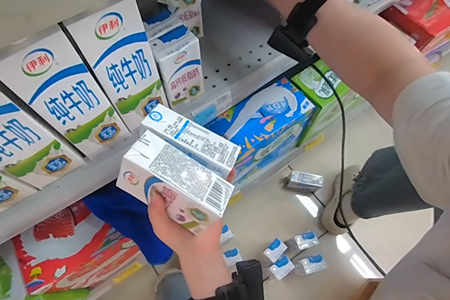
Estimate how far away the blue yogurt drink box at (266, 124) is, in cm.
67.3
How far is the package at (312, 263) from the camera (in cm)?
74.1
